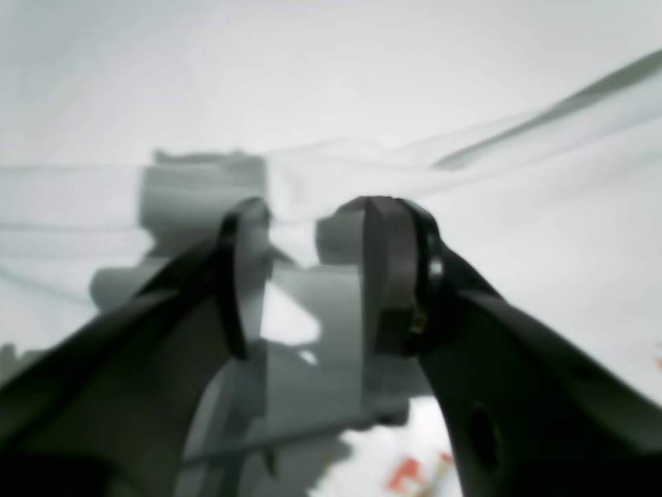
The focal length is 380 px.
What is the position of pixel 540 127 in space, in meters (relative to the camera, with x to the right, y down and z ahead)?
(0.074, -0.043, 0.133)

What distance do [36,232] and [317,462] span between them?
0.434 ft

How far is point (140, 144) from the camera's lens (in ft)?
0.467

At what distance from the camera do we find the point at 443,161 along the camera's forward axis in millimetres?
135

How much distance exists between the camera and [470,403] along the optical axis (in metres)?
0.075

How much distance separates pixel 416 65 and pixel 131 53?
11.0cm

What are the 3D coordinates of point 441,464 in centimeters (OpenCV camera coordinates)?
(3.7, 7.3, 12.6)

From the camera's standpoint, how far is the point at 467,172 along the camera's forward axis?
134mm

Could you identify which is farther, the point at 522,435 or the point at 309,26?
the point at 309,26

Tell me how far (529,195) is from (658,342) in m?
0.064

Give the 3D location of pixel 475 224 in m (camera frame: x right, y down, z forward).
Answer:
(0.051, -0.008, 0.134)

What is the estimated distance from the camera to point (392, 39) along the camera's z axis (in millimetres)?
141

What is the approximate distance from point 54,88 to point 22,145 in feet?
0.084

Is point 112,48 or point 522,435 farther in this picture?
point 112,48

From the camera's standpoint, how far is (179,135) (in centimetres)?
14.2

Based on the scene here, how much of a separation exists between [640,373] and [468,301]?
0.298ft

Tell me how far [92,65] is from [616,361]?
21.8 centimetres

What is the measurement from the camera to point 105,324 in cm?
6.5

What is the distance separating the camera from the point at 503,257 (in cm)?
13.3

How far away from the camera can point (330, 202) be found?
0.431 ft

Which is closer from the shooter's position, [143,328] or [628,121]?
[143,328]
